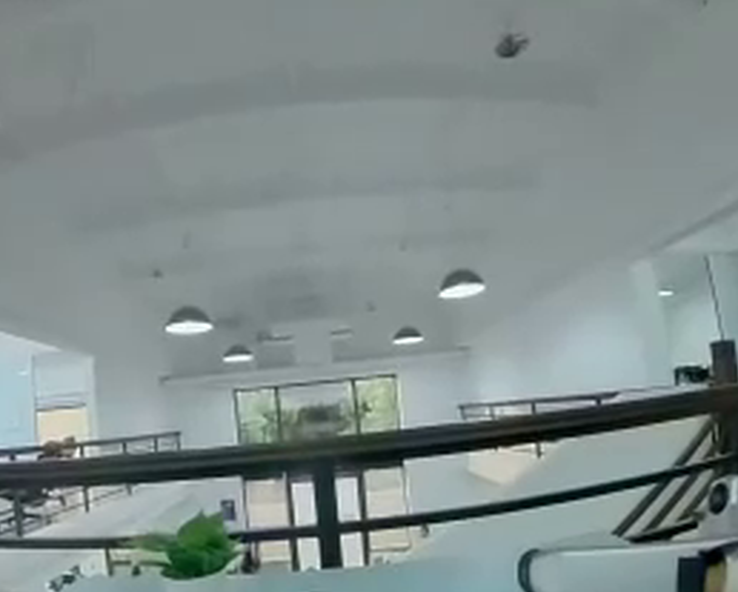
What's the depth of point <593, 112> in this frame, in feet?
13 feet
Is point <356, 58> more than 4.7 feet from where the picture was taken?
Yes
Which one is deeper in the image, point <602, 358> or point <338, 244>?
Point <338, 244>
Distance to point <250, 250> exceeds distance to point <241, 90> by how much, in feet?
8 feet
Is point <38, 150> less than 20 feet out from the lens?
Yes
Give the 3D distance separating point <38, 150> and point <241, 90>. [feet]
6 feet
Can you estimate how far point <356, 58> is from point <250, 250>, in feet?
10 feet
